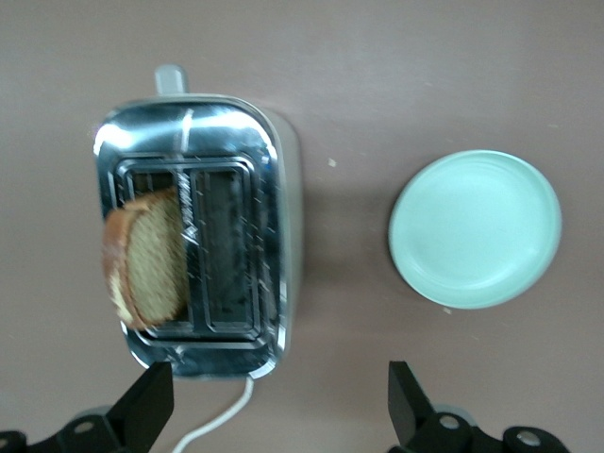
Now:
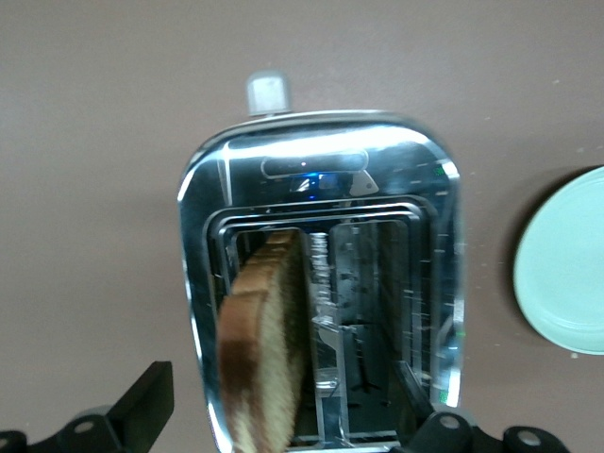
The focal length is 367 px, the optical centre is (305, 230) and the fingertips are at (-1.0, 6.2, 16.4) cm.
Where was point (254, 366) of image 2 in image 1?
[124, 249]
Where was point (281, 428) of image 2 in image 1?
[156, 305]
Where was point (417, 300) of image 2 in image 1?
[250, 226]
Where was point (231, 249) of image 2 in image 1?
[129, 183]
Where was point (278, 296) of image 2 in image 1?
[161, 218]
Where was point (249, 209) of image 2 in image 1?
[139, 156]
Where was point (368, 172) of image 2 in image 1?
[213, 135]
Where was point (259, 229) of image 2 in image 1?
[147, 171]
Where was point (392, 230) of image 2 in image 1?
[234, 177]
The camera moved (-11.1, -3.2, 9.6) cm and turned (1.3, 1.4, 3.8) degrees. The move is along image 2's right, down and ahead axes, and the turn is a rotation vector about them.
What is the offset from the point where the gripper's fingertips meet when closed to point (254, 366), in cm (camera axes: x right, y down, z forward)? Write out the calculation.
Same point in image 1: (124, 249)
Lens distortion: small
Corrected for the turn = (124, 249) rotated by (-1.3, -1.4, -3.8) degrees = (114, 270)
Disparity in x = 114 - 254 = -140 px
Pixels from centre = 114 - 305 = -191 px
Depth = (focal length * move right - pixels from centre * move ahead) / disparity = (367 * (-11.1) - (-191) * 9.6) / (-140) = (-4073.7 - (-1833.6)) / (-140) = -2240.1 / (-140) = 16.0 cm
Right of the camera = (x - centre x) * depth / focal length = (254 - 305) * 16.0 / 367 = -2.2 cm
Down from the camera = (y - centre y) * depth / focal length = (366 - 230) * 16.0 / 367 = 5.9 cm
Offset = (right, down, depth) - fingertips = (-2.2, 5.9, 16.0) - (-1.0, 6.2, 16.4) = (-1.2, -0.3, -0.4) cm
If I closed now, would that point be between the fingertips? yes
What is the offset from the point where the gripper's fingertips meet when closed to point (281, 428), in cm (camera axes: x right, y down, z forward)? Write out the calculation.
Same point in image 1: (156, 305)
Lens distortion: small
Corrected for the turn = (156, 305) rotated by (-1.3, -1.4, -3.8) degrees = (150, 325)
Disparity in x = 150 - 281 = -131 px
Pixels from centre = 150 - 305 = -155 px
Depth = (focal length * move right - pixels from centre * move ahead) / disparity = (367 * (-11.1) - (-155) * 9.6) / (-131) = (-4073.7 - (-1488)) / (-131) = -2585.7 / (-131) = 19.7 cm
Right of the camera ~ -1.3 cm
Down from the camera ~ 10.8 cm
Offset = (right, down, depth) - fingertips = (-1.3, 10.8, 19.7) - (-1.0, 6.2, 16.4) = (-0.3, 4.6, 3.3) cm
If I closed now, would that point be between the fingertips? no
